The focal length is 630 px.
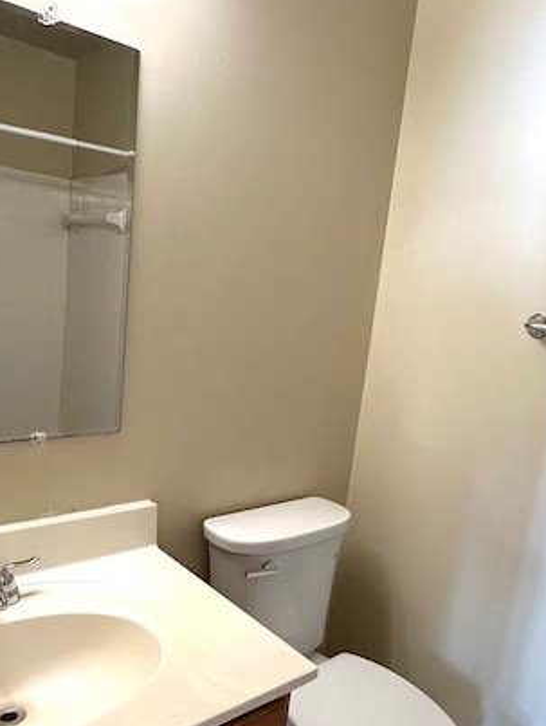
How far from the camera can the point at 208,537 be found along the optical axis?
56.4 inches

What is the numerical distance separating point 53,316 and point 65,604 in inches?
20.9

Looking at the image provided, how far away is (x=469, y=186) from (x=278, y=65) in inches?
21.8

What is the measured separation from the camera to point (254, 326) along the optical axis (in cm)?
149

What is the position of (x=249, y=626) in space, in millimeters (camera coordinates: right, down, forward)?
(-41, 470, 1079)

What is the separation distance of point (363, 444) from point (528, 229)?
73 cm

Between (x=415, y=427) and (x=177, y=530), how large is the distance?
0.70 metres

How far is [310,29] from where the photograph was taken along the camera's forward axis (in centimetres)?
146

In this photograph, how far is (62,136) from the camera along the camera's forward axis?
3.77ft

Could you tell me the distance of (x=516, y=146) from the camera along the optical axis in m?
1.51

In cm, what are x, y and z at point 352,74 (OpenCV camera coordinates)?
(19, -69, 157)

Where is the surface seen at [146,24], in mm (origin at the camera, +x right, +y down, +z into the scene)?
(-234, -622, 1209)

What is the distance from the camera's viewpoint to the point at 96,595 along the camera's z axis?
3.73 ft

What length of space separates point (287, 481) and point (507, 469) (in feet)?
1.83

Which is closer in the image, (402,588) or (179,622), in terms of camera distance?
(179,622)

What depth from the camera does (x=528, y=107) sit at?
1492 mm

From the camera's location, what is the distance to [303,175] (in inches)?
59.7

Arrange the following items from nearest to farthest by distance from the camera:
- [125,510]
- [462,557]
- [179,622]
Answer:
1. [179,622]
2. [125,510]
3. [462,557]

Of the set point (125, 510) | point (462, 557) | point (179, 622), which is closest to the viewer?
point (179, 622)

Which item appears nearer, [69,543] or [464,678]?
[69,543]

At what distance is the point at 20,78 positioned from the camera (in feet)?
3.62

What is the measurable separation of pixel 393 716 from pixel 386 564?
0.46 m
